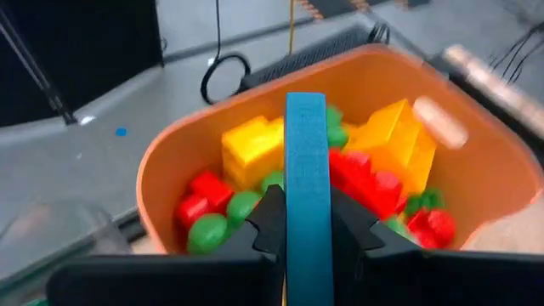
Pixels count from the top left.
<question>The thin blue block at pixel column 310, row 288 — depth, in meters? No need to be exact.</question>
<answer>0.08 m.</answer>
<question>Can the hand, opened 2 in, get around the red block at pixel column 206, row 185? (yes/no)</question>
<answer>Yes.</answer>
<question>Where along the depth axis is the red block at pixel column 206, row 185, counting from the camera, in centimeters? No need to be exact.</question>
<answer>21 cm.</answer>
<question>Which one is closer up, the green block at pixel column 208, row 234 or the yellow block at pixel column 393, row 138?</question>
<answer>The green block.</answer>
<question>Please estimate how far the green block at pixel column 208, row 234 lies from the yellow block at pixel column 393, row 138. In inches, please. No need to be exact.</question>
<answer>7 in.</answer>
